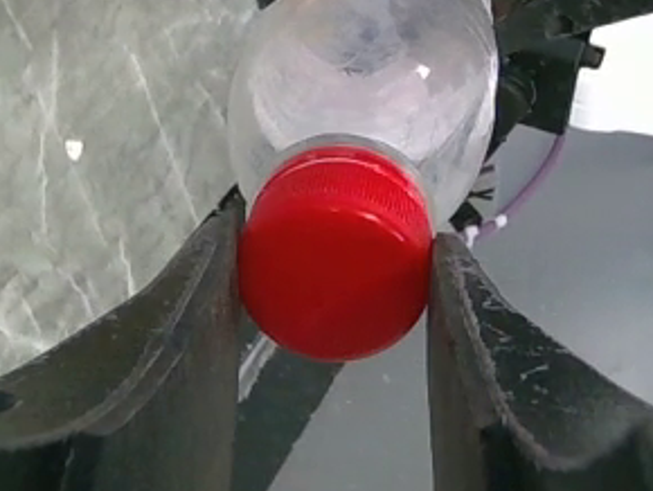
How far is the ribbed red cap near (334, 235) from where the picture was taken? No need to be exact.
0.13 metres
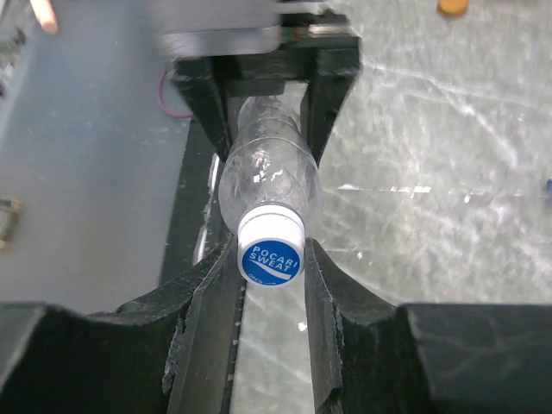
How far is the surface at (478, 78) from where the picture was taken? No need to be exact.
0.44 metres
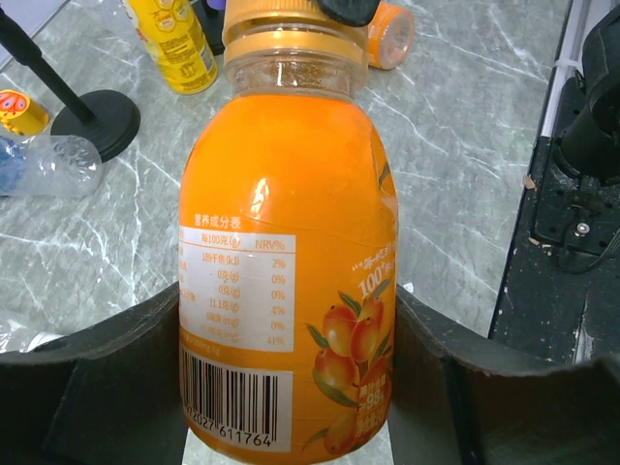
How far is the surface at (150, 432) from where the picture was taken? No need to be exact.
0.09 metres
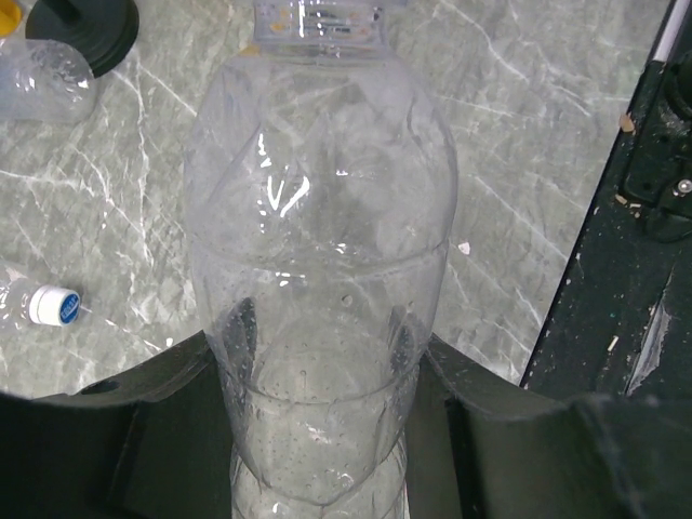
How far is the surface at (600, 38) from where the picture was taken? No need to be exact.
0.34 metres
